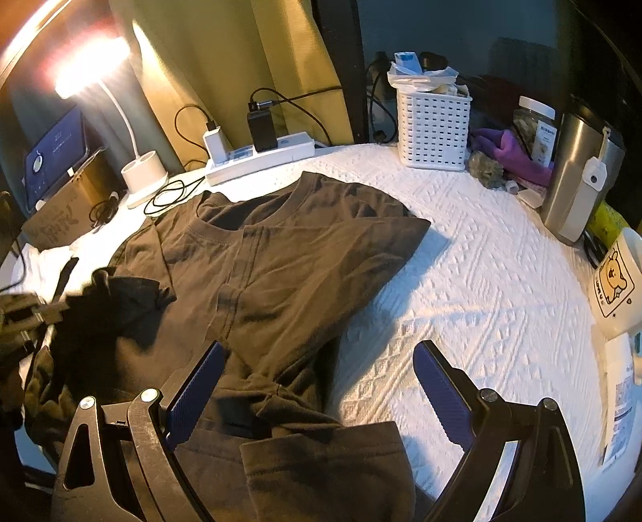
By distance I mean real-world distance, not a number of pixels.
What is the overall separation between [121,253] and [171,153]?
10.82 inches

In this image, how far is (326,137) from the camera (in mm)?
378

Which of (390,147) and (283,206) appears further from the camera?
(390,147)

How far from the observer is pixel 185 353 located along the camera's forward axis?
7.14 inches

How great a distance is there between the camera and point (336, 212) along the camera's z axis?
0.257 m

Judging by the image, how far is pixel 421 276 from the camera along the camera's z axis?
0.658 feet

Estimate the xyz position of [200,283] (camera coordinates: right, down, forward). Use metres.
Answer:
(-0.119, 0.008, 0.227)

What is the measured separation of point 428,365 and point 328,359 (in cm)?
8.4

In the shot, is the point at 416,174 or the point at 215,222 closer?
the point at 215,222

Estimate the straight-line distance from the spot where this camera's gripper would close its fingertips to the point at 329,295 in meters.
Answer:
0.053

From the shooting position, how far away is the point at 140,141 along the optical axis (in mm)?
353

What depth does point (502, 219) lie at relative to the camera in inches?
8.87

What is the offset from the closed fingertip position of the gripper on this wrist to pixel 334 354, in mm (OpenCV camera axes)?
(9, 19, 37)

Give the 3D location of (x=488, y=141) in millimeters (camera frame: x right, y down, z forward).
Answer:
(258, -204, 271)

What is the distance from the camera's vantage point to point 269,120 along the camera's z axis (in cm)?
32.4

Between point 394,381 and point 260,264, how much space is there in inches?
6.14

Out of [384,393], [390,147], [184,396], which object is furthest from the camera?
[390,147]

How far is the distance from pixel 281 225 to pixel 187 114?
11.81 inches

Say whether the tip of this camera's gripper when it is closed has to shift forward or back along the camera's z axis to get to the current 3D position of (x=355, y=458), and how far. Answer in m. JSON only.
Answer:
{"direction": "back", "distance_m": 0.022}

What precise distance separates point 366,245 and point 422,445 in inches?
6.27

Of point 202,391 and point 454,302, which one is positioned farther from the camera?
point 454,302

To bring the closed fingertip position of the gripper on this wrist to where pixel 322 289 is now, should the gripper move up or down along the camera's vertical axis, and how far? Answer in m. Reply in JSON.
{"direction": "up", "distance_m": 0.026}

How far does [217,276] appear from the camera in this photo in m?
0.230

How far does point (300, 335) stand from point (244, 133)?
386 millimetres

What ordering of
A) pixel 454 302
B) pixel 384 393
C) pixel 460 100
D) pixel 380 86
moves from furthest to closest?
1. pixel 380 86
2. pixel 460 100
3. pixel 454 302
4. pixel 384 393

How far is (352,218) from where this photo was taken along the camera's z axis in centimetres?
24.2

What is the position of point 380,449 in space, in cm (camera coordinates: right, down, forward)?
(3.3, 9.7, 10.9)
